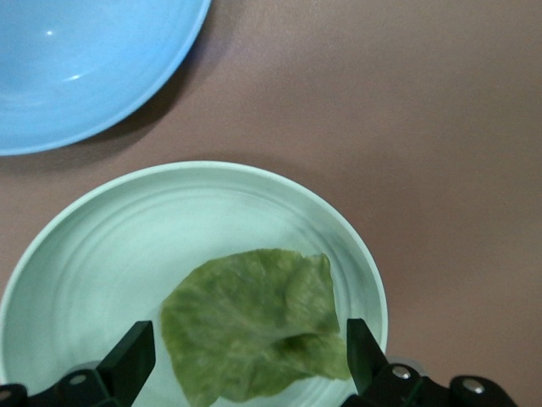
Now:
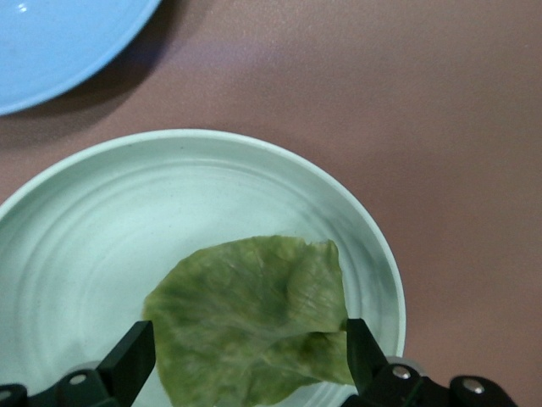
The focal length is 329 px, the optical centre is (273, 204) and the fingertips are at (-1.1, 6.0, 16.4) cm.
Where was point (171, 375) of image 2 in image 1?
[183, 368]
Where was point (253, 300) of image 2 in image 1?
[256, 304]
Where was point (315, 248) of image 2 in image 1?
[310, 261]
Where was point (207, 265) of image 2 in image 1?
[217, 274]
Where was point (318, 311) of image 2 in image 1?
[312, 315]
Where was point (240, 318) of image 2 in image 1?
[245, 320]
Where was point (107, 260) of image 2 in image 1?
[130, 268]
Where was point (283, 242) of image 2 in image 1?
[282, 255]
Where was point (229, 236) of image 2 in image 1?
[236, 248]
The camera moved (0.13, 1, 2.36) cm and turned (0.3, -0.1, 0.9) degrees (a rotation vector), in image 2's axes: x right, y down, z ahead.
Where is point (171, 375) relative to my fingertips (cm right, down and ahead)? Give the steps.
Match in image 1: (183, 368)
Lens distortion: small
With the camera's turn undone = (183, 368) rotated by (-0.3, 0.1, -0.9) degrees = (186, 371)
Shift in x = 186 - 171 = 15 px
Pixels from centre = 186 - 273 = -87 px
Depth = (focal length · move right - pixels from centre · move ahead) / shift = (329 · 0.13 - (-87) · 2.36) / 15 = (42.77 - (-205.32)) / 15 = 248.09 / 15 = 16.5 cm
Right of the camera = (x - centre x) · depth / focal length = (171 - 273) · 16.5 / 329 = -5.1 cm
Down from the camera = (y - centre y) · depth / focal length = (375 - 204) · 16.5 / 329 = 8.6 cm
From the fingertips = (right, down, depth) - fingertips = (-5.1, 8.6, 16.5) - (-1.1, 6.0, 16.4) = (-4.0, 2.6, 0.1) cm
Between the fingers? no
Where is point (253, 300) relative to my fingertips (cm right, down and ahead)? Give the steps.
Match in image 1: (256, 304)
Lens distortion: small
With the camera's turn undone = (256, 304) rotated by (-0.3, 0.1, -0.9) degrees = (258, 306)
Shift in y = 306 - 300 = 6 px, too small to triangulate
Estimated depth ≈ 15.0 cm
Right of the camera = (x - centre x) · depth / focal length = (253 - 273) · 15.0 / 329 = -0.9 cm
Down from the camera = (y - centre y) · depth / focal length = (300 - 204) · 15.0 / 329 = 4.4 cm
From the fingertips = (right, down, depth) - fingertips = (-0.9, 4.4, 15.0) - (-1.1, 6.0, 16.4) = (0.2, -1.6, -1.4) cm
Between the fingers? maybe
